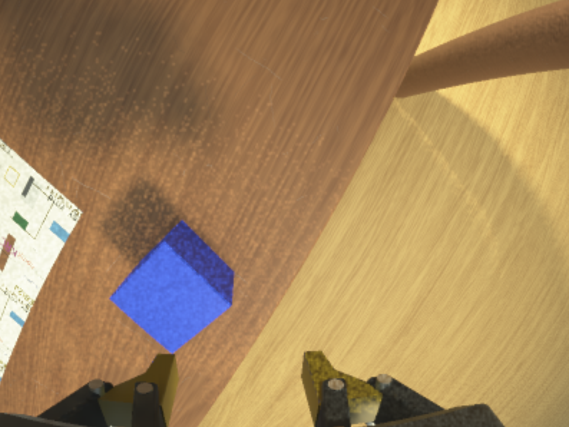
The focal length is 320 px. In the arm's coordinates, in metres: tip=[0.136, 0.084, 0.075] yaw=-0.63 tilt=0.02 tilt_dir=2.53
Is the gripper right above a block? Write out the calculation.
Block: at (177, 288)
Going straight down, the gripper lands at: (241, 257)
Error right in the image ≈ -0.034 m
Error up in the image ≈ 0.000 m
Image right, in the arm's axes = (cos(yaw), sin(yaw)) = (cos(-0.63), sin(-0.63)) = (0.808, -0.589)
Image up, in the arm's axes = (-sin(yaw), cos(yaw)) = (0.589, 0.808)
Move = error right * image right + error up * image up = -0.034 * (0.808, -0.589) + 0.000 * (0.589, 0.808) = (-0.027, 0.020) m
New position = tip + move = (0.136, 0.084) + (-0.027, 0.020) = (0.109, 0.104) m
Length of the move = sqrt((-0.027)^2 + 0.020^2) = 0.034 m
Lined up (within 0.02 m)? 0.034 >= 0.02, so no
